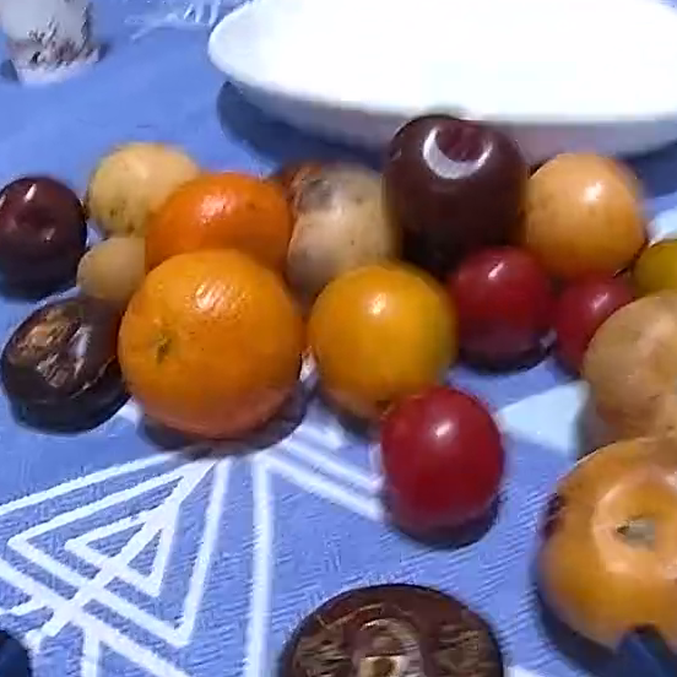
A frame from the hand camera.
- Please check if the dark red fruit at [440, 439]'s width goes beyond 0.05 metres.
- no
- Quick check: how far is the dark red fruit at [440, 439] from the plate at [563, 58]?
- 0.301 metres
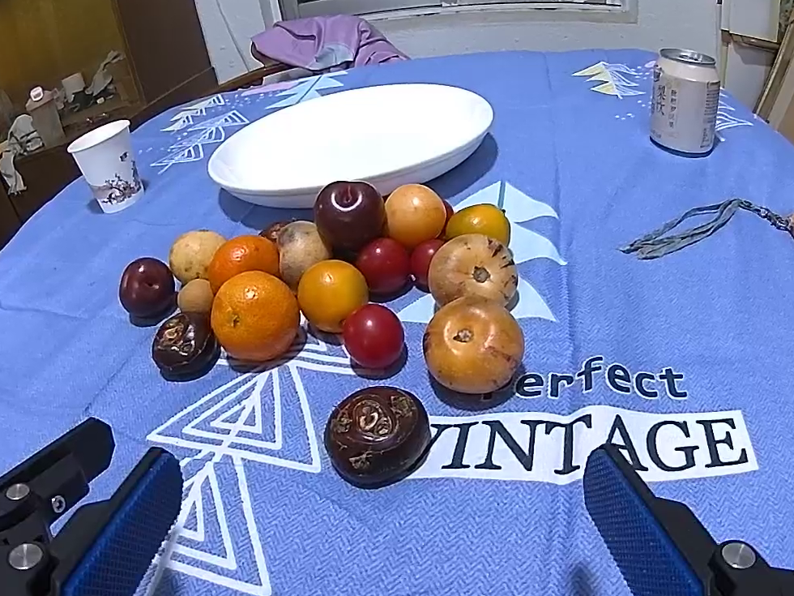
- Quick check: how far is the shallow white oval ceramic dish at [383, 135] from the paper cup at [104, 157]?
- 0.285 metres
